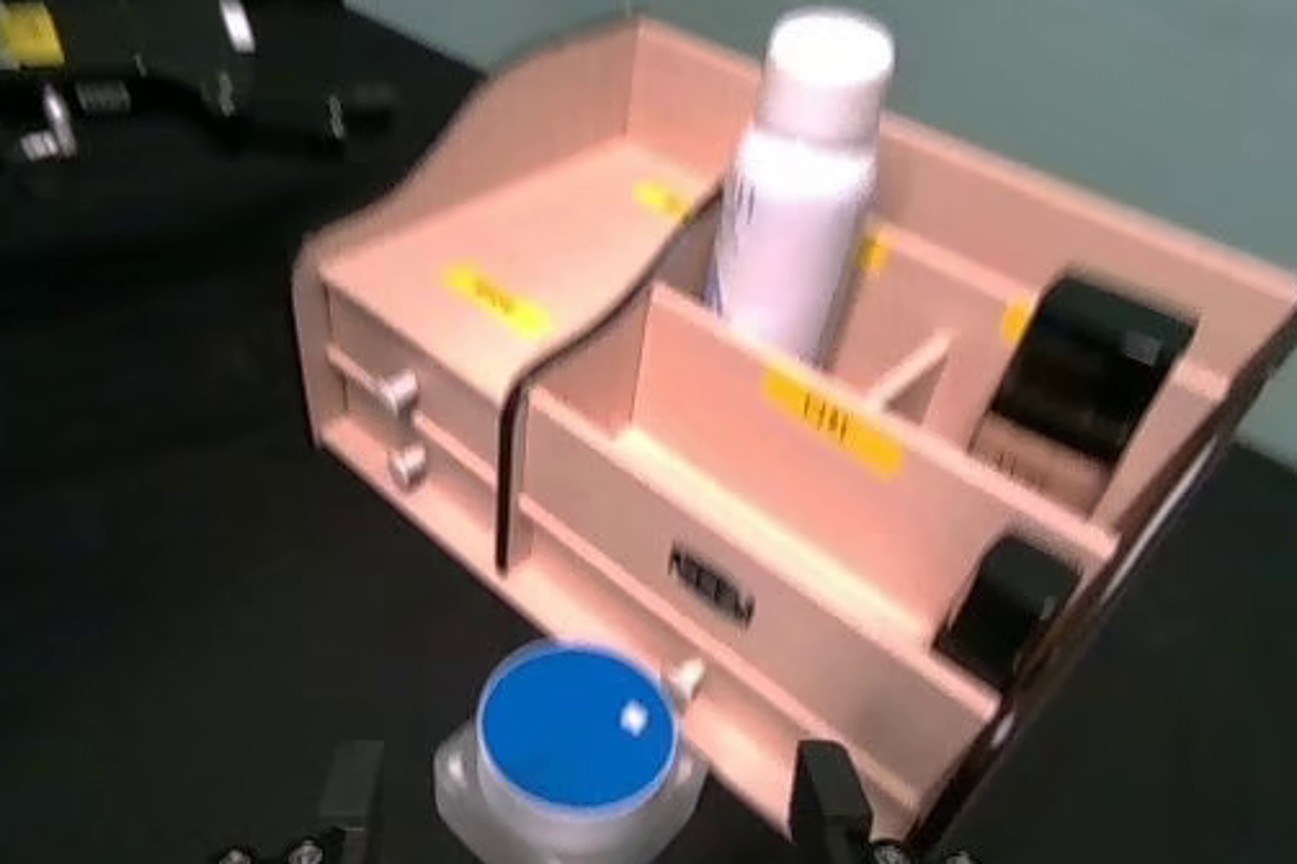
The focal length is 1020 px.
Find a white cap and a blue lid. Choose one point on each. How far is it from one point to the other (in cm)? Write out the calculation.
White cap: pixel (826, 52), depth ≈ 27.7 cm
Blue lid: pixel (576, 723), depth ≈ 27.2 cm
Offset in the image plane ≈ 19.5 cm
Depth offset = 27.7 - 27.2 = 0.5 cm
Distance = √(offset in the image plane² + depth offset²) = √(19.5² + 0.5²) = 19.5 cm
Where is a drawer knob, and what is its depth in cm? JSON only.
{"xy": [408, 465], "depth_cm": 38.4}
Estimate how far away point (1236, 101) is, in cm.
41.6
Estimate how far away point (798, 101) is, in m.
0.28
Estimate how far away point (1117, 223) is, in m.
0.33
